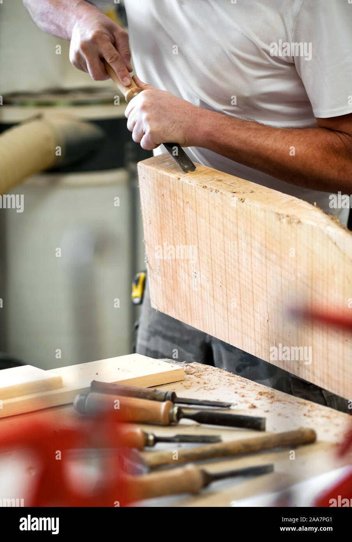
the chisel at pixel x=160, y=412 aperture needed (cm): 3
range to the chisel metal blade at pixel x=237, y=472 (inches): 43
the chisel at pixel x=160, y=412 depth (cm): 122
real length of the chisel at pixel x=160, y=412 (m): 0.28
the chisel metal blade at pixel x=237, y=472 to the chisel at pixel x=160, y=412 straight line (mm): 171
